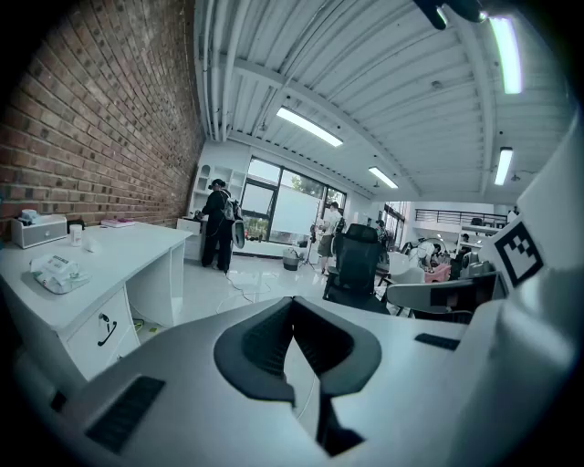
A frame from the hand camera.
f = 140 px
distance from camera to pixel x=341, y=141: 1.99 meters
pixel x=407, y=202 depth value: 3.95 meters
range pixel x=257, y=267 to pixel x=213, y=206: 1.43 meters
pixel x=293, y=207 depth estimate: 3.91 meters
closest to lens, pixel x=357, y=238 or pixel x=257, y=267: pixel x=357, y=238
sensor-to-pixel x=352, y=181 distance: 4.34 meters
